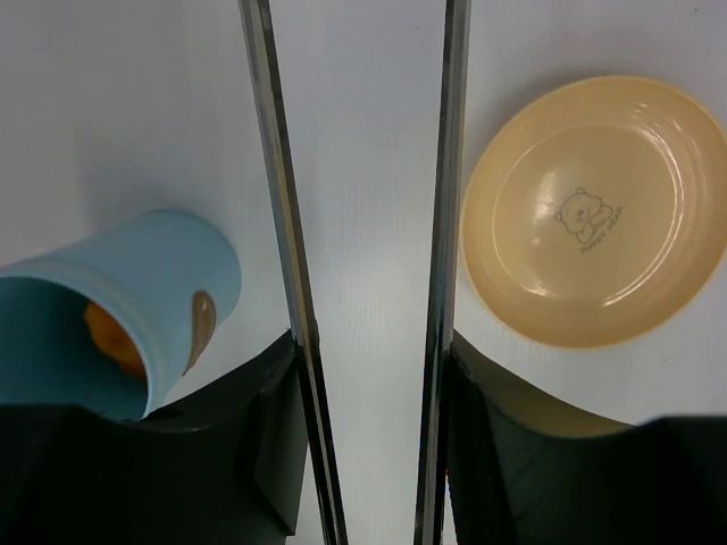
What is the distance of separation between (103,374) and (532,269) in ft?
1.025

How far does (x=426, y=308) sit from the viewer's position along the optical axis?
1.192ft

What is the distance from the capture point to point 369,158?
32.6 centimetres

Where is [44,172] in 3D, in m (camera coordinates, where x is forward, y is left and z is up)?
(0.331, 0.245, 0.076)

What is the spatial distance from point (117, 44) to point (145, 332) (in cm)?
21.9

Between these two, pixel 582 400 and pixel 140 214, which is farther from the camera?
pixel 582 400

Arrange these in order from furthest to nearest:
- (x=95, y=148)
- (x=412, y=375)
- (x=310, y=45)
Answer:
1. (x=412, y=375)
2. (x=95, y=148)
3. (x=310, y=45)

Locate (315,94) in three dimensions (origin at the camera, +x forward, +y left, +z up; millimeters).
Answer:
(313, 38, 126)

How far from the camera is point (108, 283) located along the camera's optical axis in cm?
20.9

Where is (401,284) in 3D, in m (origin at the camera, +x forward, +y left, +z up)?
(0.357, -0.026, -0.009)

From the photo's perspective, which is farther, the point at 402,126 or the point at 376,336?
the point at 376,336

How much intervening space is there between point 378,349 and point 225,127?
21.1 centimetres

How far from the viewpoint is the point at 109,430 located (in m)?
0.042

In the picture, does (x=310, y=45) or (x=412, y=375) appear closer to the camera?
(x=310, y=45)

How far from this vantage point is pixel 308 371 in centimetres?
12.9

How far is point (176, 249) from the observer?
10.78 inches

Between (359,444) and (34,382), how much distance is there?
0.844 ft

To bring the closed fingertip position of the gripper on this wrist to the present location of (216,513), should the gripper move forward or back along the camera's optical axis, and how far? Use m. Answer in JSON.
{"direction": "back", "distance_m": 0.084}

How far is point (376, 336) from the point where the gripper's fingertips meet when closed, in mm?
225

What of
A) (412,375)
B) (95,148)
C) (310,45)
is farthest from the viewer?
(412,375)

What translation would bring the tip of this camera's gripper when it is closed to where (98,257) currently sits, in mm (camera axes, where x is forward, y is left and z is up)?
(76, 140, 27)

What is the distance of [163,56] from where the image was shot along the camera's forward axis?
1.003 feet

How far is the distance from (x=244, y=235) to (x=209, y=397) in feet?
0.902

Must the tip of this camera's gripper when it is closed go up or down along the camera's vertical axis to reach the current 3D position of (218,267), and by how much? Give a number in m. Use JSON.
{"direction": "up", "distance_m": 0.023}

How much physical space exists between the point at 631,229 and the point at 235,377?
0.337 metres

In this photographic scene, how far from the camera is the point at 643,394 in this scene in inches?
15.25

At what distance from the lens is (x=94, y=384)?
27.3 cm
